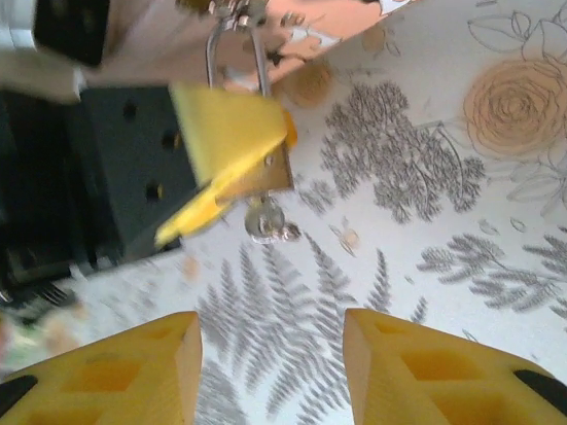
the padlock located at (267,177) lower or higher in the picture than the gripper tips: Higher.
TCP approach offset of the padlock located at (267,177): 0.061 meters.
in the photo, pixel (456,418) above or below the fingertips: Below.
